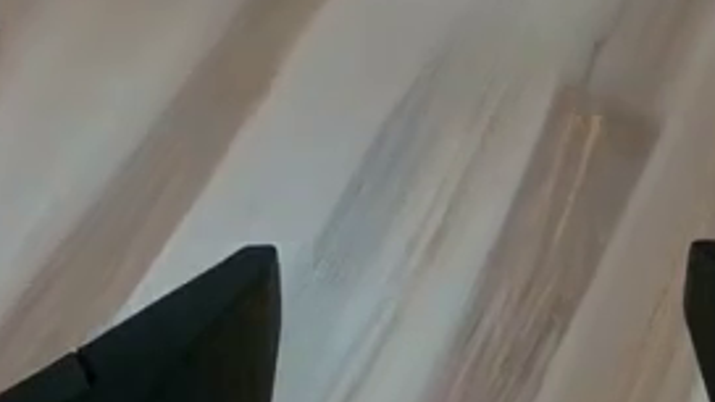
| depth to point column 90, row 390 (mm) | 70 |
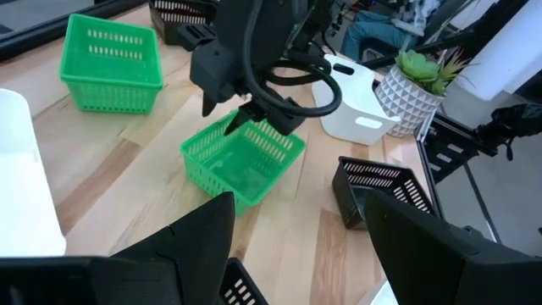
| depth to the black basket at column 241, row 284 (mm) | 261 |
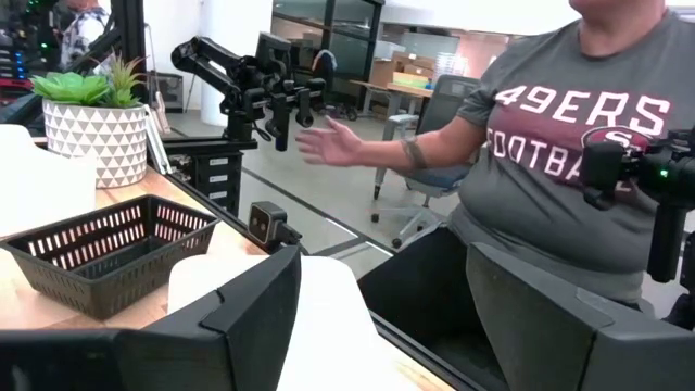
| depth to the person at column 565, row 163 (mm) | 470 |
